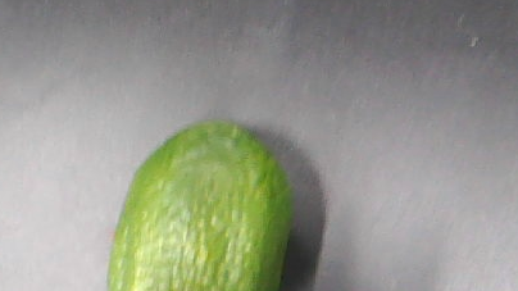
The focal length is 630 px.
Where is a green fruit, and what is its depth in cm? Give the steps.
Pixel: (203, 232)
Endpoints: (113, 249), (280, 277)
Span in pixels = sqrt((280 - 113)**2 + (277 - 249)**2) = 169 px
Real span ~ 4.9 cm
Depth = focal length * real span / span in pixels = 630 * 4.9 / 169 = 18.3 cm
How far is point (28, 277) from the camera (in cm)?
22.7
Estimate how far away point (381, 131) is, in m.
0.205
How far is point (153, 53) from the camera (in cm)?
22.2
